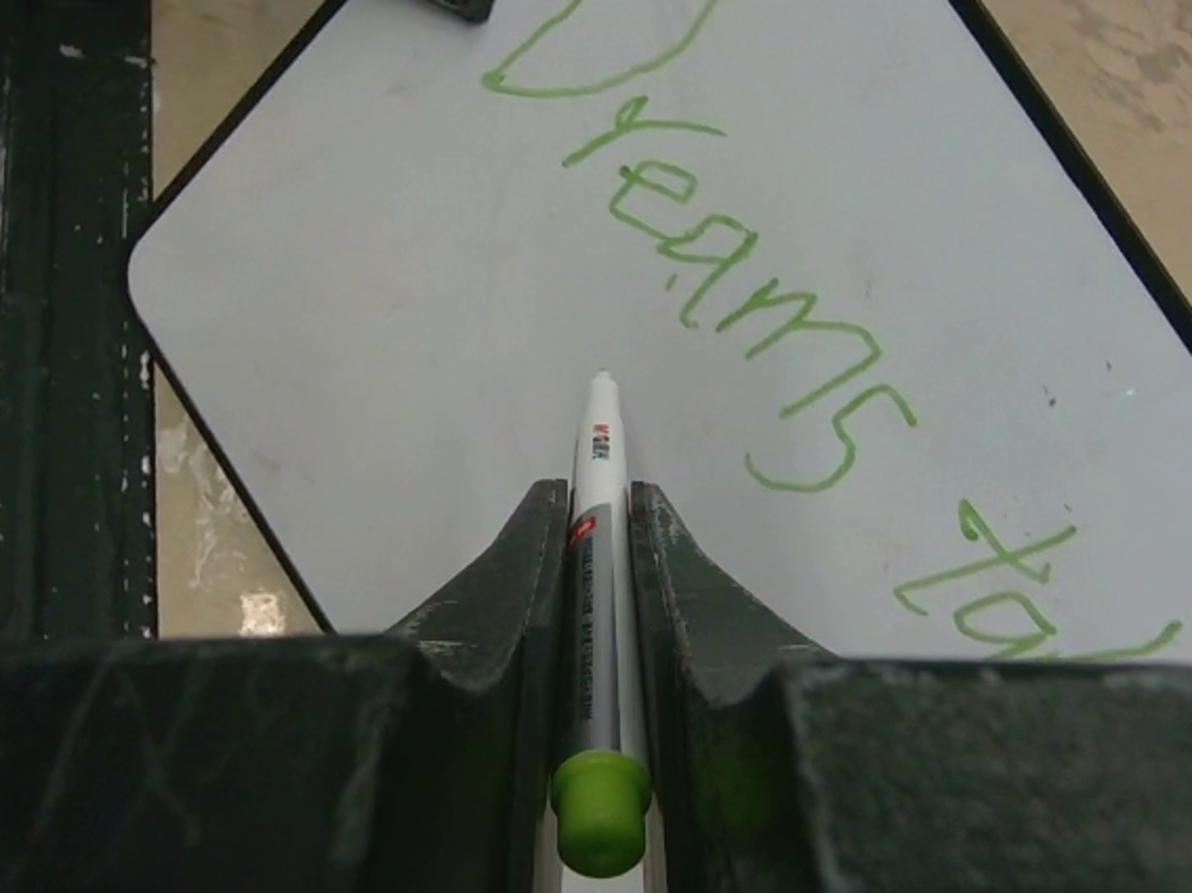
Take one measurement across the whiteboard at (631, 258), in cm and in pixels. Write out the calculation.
Physical size: about 32.7 cm
Endpoints: (152, 230), (1147, 290)
Size in pixels = sqrt((1147 - 152)^2 + (290 - 230)^2) = 997 px
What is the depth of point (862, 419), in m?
0.247
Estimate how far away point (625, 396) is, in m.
0.260
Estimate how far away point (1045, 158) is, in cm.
22.5
